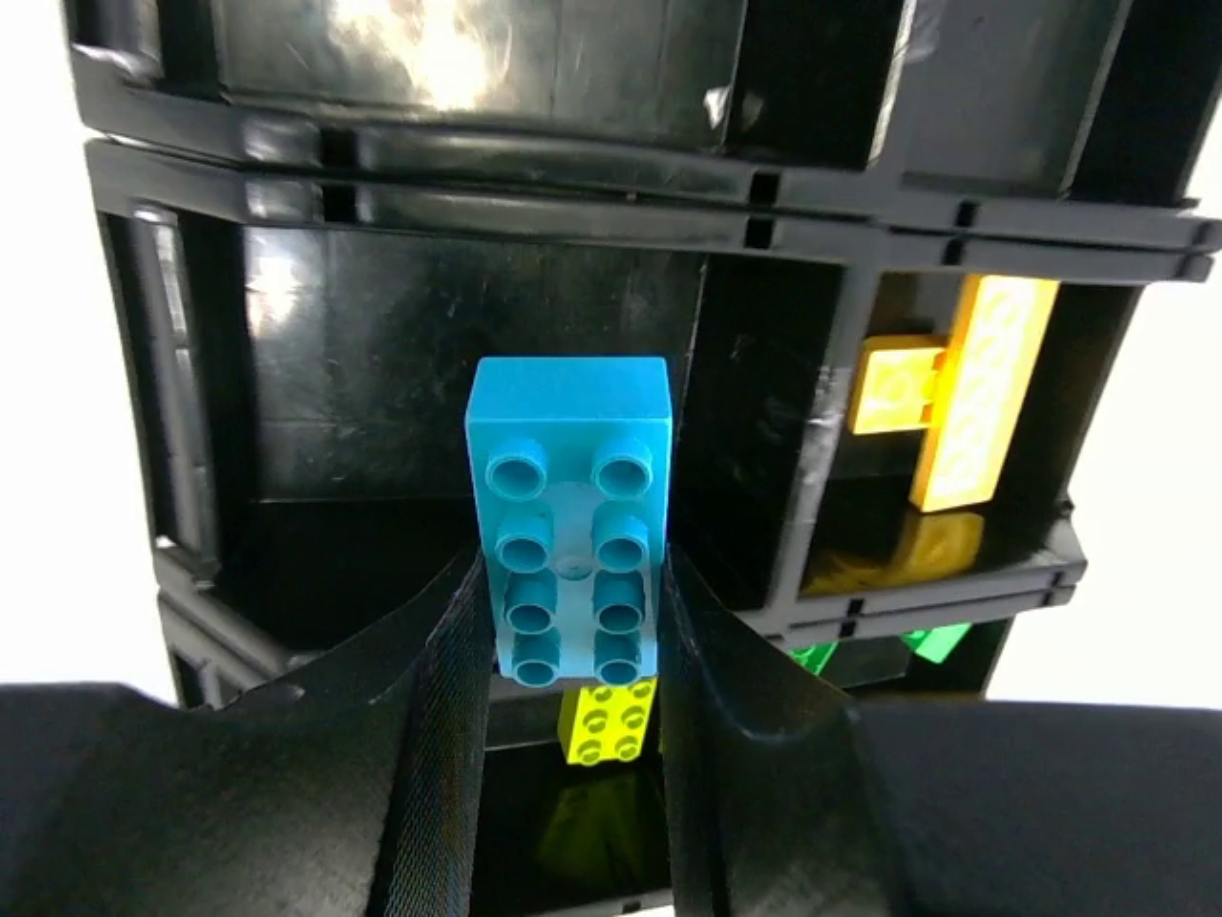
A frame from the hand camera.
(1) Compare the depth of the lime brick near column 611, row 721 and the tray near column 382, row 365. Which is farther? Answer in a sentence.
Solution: Between the tray near column 382, row 365 and the lime brick near column 611, row 721, the one that lies farther from the camera is the lime brick.
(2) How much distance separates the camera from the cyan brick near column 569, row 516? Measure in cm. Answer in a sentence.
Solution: The camera is separated from the cyan brick near column 569, row 516 by 12.6 cm.
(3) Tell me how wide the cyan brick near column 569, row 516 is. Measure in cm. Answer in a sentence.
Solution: The width of the cyan brick near column 569, row 516 is 3.2 cm.
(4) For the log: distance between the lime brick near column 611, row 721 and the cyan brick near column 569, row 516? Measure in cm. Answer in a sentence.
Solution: As the crow flies, the lime brick near column 611, row 721 to the cyan brick near column 569, row 516 is 18.0 cm.
